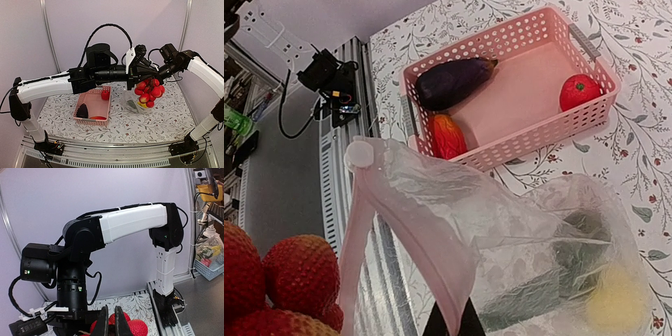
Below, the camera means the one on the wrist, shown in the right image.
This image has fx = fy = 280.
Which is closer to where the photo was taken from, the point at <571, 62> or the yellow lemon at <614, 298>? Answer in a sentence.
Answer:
It looks like the yellow lemon at <614, 298> is nearer.
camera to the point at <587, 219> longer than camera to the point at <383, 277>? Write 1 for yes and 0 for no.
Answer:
0
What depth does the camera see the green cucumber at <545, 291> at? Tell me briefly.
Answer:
Looks like 0.256 m.
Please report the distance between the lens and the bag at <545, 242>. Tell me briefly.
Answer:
0.275 m.
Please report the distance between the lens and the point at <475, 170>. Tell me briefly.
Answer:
Maybe 0.376 m.
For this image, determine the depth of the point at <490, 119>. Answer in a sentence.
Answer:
I'd say 0.440 m.
